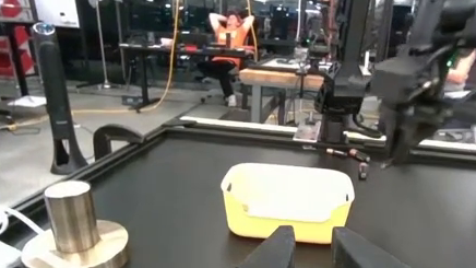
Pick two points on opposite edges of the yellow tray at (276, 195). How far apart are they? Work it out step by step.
Physical size ≈ 16.1 cm
Edge pixels: (224, 197), (348, 209)
Size in the image = √((348 - 224)² + (209 - 197)²) = 125 px
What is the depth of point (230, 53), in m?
3.47
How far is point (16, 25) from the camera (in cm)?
337.5
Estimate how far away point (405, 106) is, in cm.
42.0
